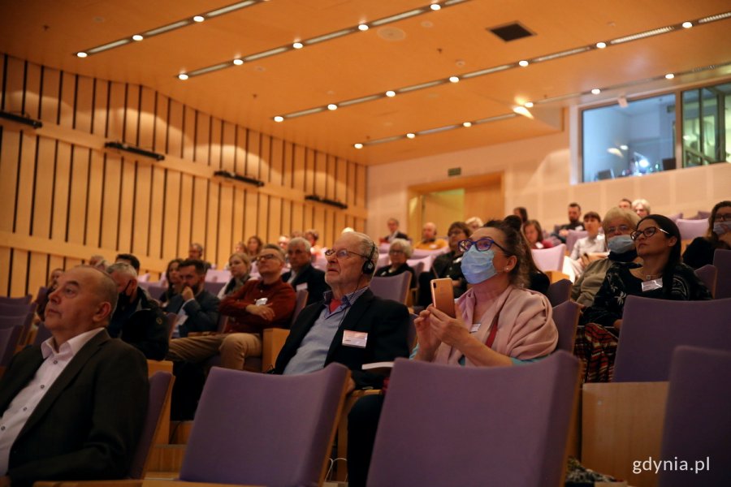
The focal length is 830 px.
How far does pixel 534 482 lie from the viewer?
5.42 ft

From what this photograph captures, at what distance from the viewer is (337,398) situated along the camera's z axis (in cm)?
204

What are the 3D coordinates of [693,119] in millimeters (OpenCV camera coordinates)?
(4617, -1745, 11625)

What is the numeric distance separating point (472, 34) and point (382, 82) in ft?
6.19

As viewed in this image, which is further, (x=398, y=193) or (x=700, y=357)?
(x=398, y=193)

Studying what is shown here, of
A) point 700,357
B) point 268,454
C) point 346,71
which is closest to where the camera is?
point 700,357

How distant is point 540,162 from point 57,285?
11417mm

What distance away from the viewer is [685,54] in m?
10.2

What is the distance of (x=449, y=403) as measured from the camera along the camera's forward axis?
6.16 ft

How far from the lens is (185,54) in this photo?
1013 cm

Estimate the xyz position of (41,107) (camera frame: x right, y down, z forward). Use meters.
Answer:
(-4.22, -1.77, 10.77)

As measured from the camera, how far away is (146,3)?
28.3 feet

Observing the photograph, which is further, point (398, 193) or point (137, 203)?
point (398, 193)

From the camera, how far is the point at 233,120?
13.1m

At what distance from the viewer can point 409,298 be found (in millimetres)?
6953

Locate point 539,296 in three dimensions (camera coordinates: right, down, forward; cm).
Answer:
(56, 17, 264)

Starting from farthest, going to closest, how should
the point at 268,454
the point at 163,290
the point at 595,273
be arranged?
the point at 163,290
the point at 595,273
the point at 268,454

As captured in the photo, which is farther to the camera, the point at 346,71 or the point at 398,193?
the point at 398,193

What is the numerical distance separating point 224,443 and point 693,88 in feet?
36.0

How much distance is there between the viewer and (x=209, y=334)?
5.07 metres

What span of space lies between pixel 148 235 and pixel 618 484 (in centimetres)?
1044

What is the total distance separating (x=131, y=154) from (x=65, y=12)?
2854 mm

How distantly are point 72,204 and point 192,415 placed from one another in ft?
23.4
